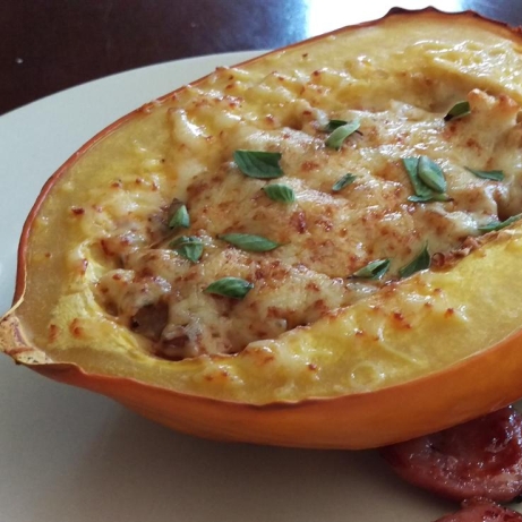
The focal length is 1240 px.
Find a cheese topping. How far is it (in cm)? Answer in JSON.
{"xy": [307, 220], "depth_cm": 31.0}
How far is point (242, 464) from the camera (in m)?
0.324
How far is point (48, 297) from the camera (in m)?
0.296
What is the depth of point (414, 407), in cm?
28.8
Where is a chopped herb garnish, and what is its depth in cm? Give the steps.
Pixel: (249, 241)
Edge pixels: (217, 237), (277, 246)
Span in pixels = √((277 − 217)² + (246 − 237)²) = 61 px
Physical span ≈ 1.5 cm
Depth = focal length × physical span ÷ span in pixels = 1240 × 1.5 ÷ 61 = 30.5 cm
